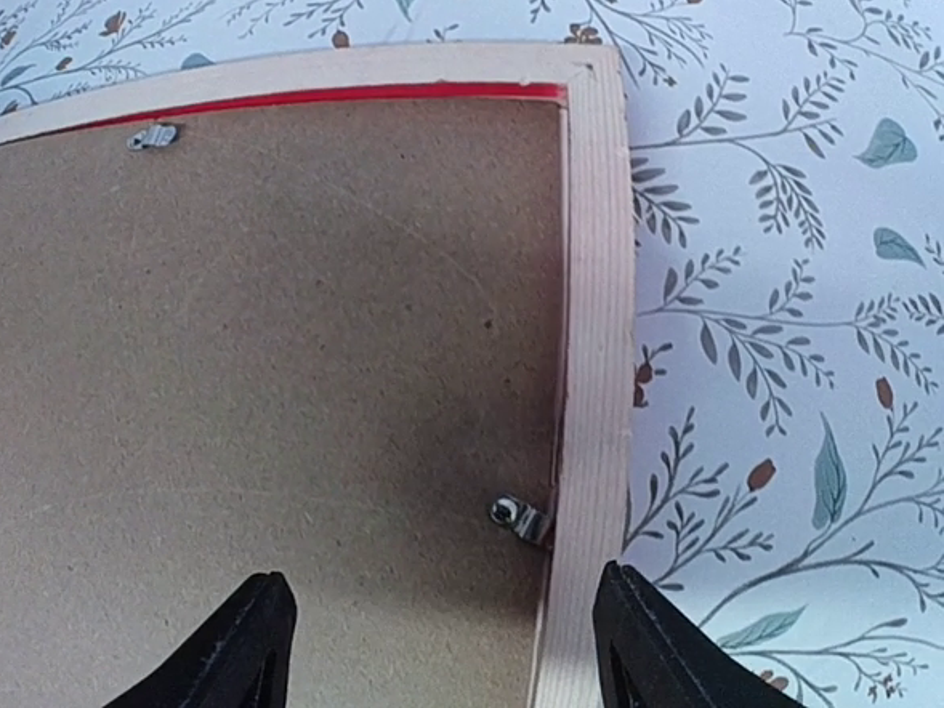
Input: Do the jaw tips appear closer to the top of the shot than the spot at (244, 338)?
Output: No
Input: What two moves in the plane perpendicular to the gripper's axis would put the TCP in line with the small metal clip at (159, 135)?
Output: 0.092 metres left, 0.075 metres up
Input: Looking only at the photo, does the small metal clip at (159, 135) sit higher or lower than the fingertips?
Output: Higher
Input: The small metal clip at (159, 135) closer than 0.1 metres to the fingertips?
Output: No
